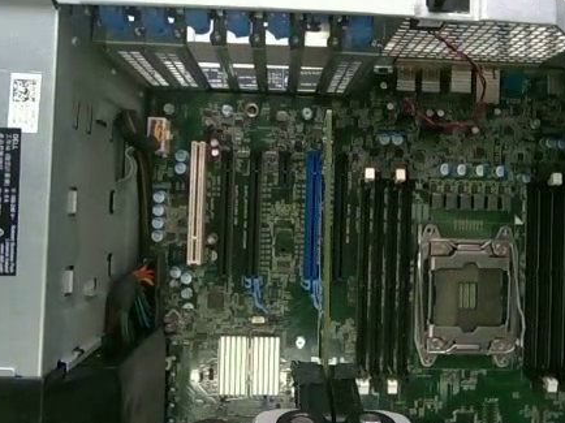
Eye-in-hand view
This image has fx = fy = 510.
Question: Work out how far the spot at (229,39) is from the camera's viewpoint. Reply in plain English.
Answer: Seen from the camera, the spot at (229,39) lies at a depth of 261 mm.

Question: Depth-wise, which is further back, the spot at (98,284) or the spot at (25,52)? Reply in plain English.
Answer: Between the spot at (98,284) and the spot at (25,52), the one lying at greater depth is the spot at (98,284).

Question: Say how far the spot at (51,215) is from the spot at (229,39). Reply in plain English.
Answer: The real-world distance between the spot at (51,215) and the spot at (229,39) is approximately 121 mm.

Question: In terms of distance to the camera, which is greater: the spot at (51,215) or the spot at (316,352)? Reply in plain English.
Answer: For the spot at (51,215) versus the spot at (316,352), the deeper object is the spot at (316,352).

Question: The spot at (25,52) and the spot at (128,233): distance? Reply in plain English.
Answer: The real-world distance between the spot at (25,52) and the spot at (128,233) is approximately 148 mm.

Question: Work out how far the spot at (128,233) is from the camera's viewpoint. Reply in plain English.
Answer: Judging by eye, the spot at (128,233) is 345 mm from the camera.

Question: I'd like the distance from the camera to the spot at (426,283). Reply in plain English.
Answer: The scene depth at the spot at (426,283) is 370 mm.

